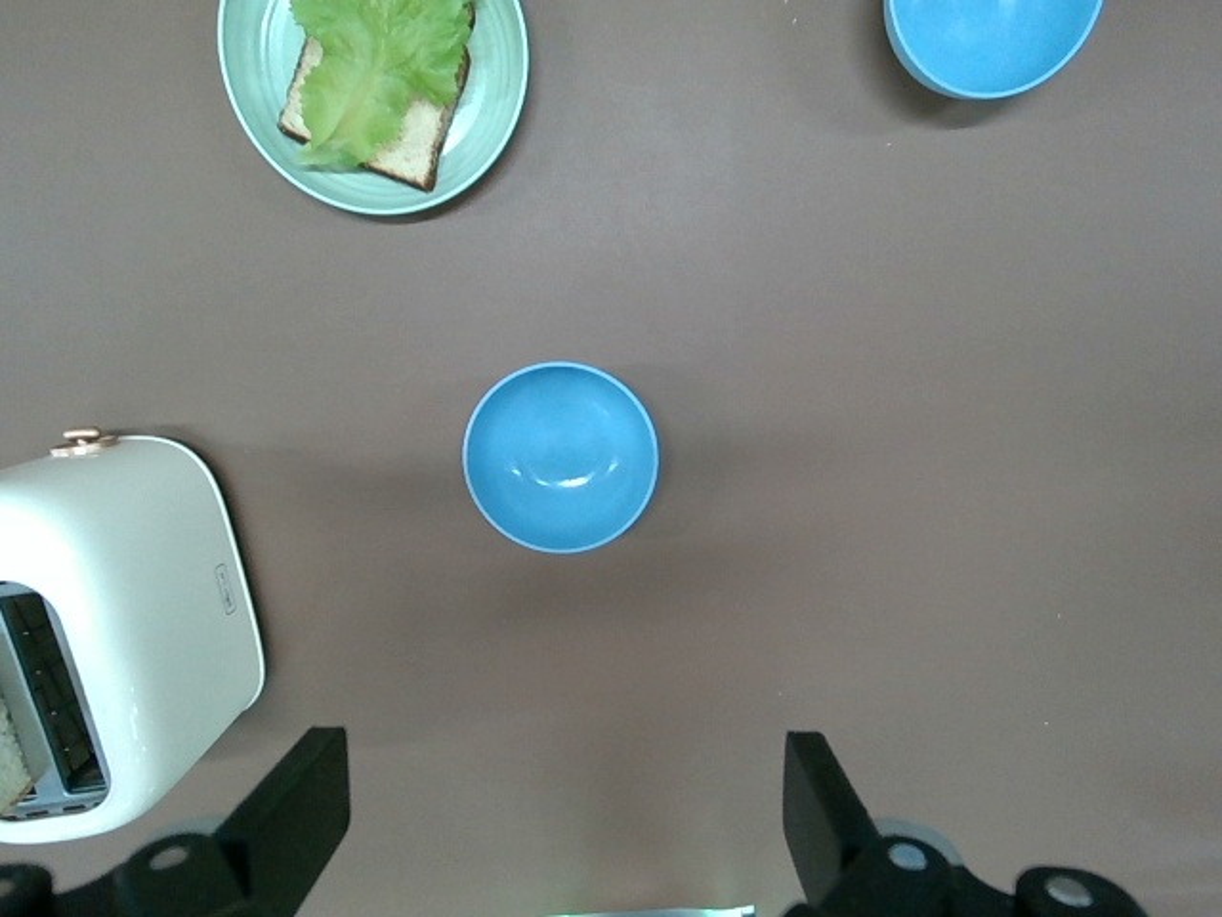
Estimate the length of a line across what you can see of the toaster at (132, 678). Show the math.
True size ≈ 25.4 cm
Edges: (132, 436), (132, 818)
Size in the image = 818 - 436 = 382 px
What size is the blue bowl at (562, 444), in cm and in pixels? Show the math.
True size ≈ 13.6 cm
Edges: (463, 458), (657, 458)
Size in the image = 657 - 463 = 194 px
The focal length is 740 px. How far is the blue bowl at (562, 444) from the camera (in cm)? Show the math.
Depth = focal length * true size / size in the image = 740 * 13.6 / 194 = 51.9 cm
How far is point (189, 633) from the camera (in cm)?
48.9
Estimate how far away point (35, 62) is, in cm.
49.2
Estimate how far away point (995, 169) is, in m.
0.51
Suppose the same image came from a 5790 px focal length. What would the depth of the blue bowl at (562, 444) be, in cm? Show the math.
Depth = focal length * true size / size in the image = 5790 * 13.6 / 194 = 405.9 cm
